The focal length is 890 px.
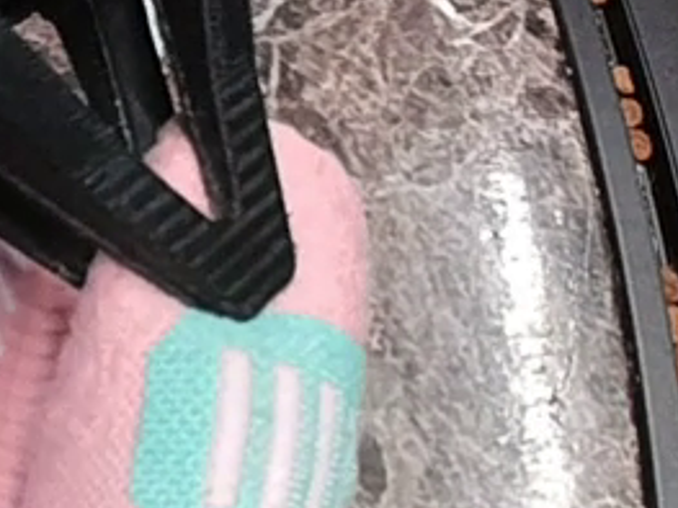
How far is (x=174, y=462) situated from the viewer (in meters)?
0.114

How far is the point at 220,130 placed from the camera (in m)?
0.128

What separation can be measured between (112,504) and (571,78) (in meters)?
0.143

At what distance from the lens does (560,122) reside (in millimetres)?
195

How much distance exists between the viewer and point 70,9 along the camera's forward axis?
148mm

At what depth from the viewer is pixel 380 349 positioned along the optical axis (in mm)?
173

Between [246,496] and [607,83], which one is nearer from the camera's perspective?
[246,496]

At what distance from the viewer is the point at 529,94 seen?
0.197 m

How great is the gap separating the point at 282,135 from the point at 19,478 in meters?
0.074

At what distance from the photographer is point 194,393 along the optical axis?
11.9 cm

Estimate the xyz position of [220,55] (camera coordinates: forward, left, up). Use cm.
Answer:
(12.6, 1.7, 2.9)

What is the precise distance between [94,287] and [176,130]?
2.8cm

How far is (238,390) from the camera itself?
0.397 ft

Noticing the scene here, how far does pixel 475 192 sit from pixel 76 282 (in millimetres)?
88

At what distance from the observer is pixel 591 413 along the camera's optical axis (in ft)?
0.556

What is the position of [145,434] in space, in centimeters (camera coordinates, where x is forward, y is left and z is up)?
(11.5, 2.6, -2.4)

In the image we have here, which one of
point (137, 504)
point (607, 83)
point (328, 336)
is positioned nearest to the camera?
point (137, 504)

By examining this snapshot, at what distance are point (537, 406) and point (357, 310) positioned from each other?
0.049 m

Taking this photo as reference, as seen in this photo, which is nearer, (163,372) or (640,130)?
(163,372)

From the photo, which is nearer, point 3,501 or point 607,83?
point 3,501

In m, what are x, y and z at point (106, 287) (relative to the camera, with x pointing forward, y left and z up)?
(0.125, 0.034, -0.005)

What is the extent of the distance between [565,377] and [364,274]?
0.052 m

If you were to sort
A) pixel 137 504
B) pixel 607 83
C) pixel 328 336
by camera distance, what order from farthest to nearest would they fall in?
1. pixel 607 83
2. pixel 328 336
3. pixel 137 504
